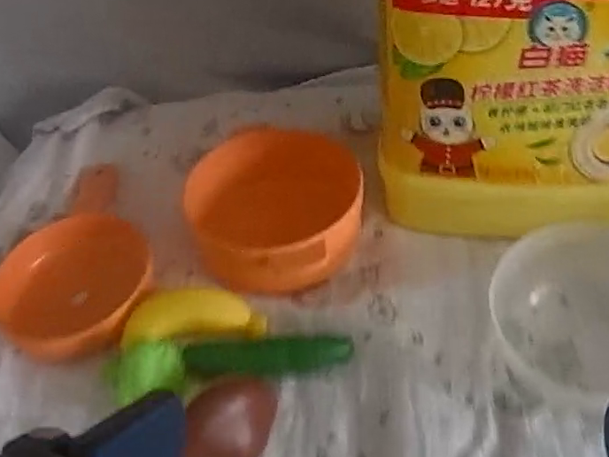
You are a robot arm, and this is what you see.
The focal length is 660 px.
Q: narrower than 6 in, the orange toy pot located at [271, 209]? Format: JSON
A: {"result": true}
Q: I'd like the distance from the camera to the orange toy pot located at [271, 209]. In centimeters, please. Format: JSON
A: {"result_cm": 35.6}
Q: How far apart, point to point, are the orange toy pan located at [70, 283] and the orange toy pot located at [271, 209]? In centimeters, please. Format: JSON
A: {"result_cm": 12.0}
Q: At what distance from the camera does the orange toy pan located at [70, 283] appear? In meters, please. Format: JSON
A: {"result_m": 0.328}
